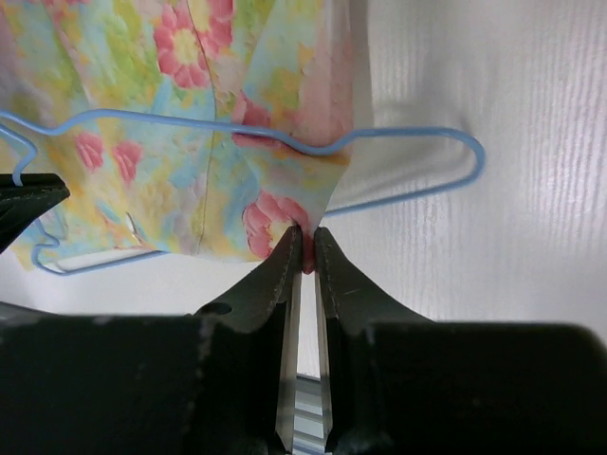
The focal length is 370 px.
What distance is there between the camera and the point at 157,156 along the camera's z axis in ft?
0.737

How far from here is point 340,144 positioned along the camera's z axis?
0.175m

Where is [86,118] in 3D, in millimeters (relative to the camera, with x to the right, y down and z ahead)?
(-139, -75, 239)

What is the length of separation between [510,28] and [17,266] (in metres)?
0.450

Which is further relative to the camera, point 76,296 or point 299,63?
point 76,296

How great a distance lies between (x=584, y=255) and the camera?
0.586ft

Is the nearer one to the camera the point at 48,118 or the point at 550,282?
the point at 550,282

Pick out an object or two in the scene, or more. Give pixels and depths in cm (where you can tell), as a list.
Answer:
- blue hanger (417, 131)
- skirt (285, 190): 16.6 cm

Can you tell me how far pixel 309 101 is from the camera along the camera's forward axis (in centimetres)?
17.1

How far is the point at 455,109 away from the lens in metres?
0.178

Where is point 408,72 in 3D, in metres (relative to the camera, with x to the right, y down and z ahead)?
(0.051, -0.078, 0.179)

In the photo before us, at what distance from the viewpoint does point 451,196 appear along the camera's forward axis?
0.634 feet

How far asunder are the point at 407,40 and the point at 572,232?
0.399 ft

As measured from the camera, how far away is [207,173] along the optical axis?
0.213 meters

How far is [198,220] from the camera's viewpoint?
226 millimetres

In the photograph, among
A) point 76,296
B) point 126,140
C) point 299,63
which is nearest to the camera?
point 299,63

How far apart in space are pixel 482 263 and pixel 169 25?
8.09 inches

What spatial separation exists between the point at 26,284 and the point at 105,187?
8.33 inches
